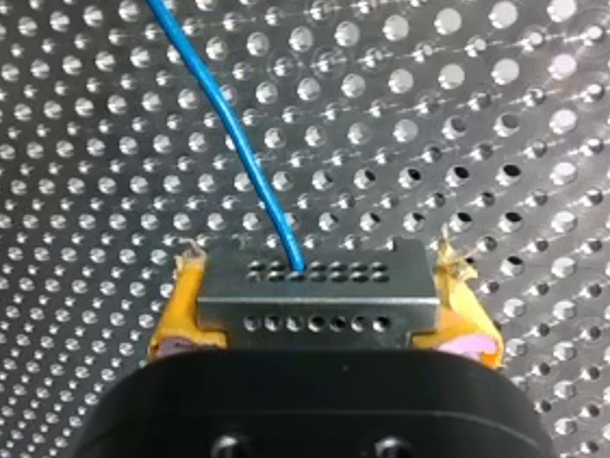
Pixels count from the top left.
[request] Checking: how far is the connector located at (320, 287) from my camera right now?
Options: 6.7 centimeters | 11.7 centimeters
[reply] 11.7 centimeters
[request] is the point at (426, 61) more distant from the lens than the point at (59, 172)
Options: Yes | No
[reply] No
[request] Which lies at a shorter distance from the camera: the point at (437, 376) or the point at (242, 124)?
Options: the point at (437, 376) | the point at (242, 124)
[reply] the point at (437, 376)
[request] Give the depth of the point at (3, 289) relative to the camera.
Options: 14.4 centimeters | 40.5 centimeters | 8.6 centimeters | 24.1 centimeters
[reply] 40.5 centimeters
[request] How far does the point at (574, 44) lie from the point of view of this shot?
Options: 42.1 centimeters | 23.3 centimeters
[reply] 23.3 centimeters
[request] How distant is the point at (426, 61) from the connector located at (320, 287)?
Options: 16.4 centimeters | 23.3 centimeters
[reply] 16.4 centimeters
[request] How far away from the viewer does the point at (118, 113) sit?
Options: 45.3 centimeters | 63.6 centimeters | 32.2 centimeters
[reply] 32.2 centimeters
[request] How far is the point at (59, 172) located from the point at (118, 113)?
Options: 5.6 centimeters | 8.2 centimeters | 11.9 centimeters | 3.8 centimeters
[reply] 5.6 centimeters
